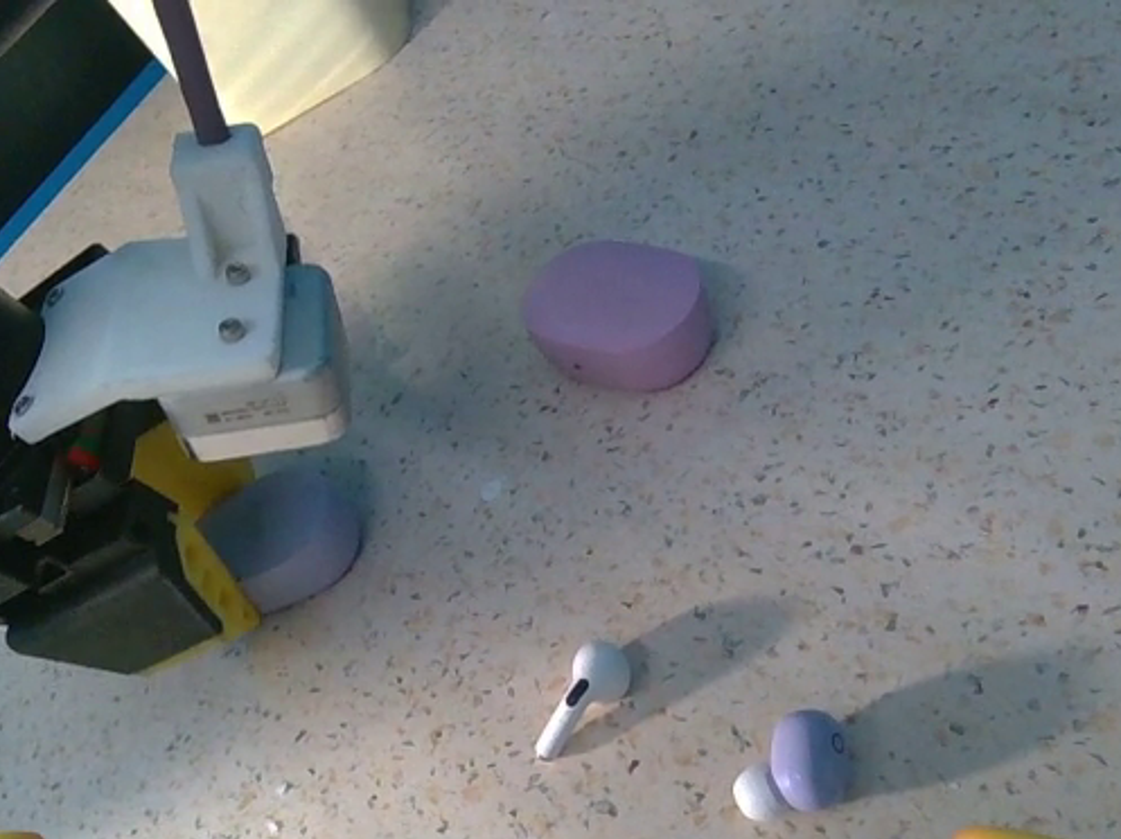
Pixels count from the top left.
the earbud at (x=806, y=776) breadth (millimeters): 22
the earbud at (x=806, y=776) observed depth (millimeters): 182
